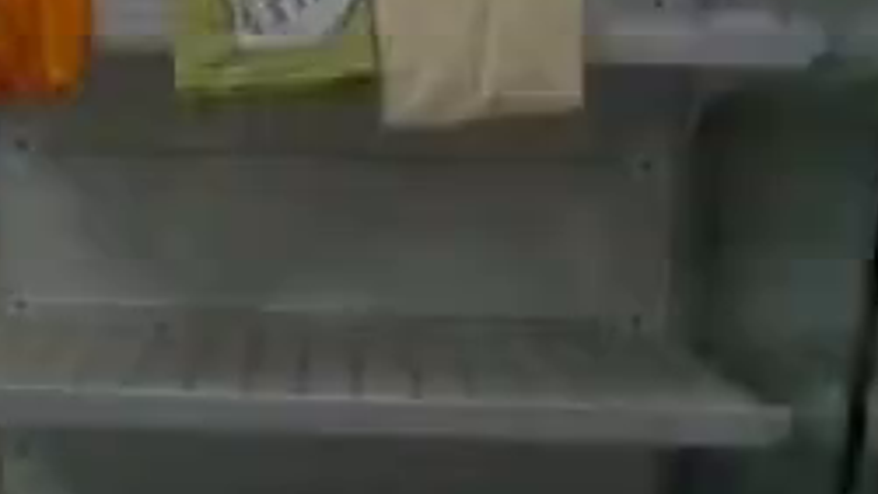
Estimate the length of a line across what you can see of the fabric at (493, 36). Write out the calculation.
Physical span: about 18.6 cm
Opposite edges: (379, 36), (582, 36)
Span in the image = 582 - 379 = 203 px
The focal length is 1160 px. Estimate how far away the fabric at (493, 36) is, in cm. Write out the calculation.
Depth = focal length * physical span / span in the image = 1160 * 18.6 / 203 = 106.3 cm
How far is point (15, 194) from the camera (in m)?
1.468
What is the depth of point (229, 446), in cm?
151.4
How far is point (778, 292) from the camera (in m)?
1.220
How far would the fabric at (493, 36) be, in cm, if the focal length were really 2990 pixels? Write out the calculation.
Depth = focal length * physical span / span in the image = 2990 * 18.6 / 203 = 274.0 cm
